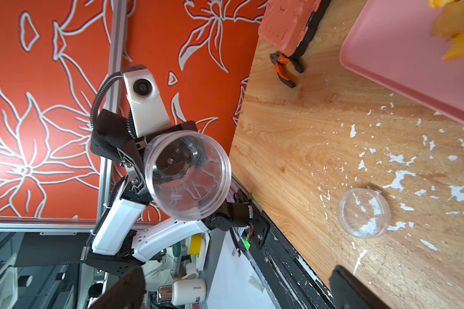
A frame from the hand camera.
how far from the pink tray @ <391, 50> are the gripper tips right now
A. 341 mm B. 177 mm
A
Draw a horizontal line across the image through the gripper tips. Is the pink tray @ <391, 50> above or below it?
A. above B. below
A
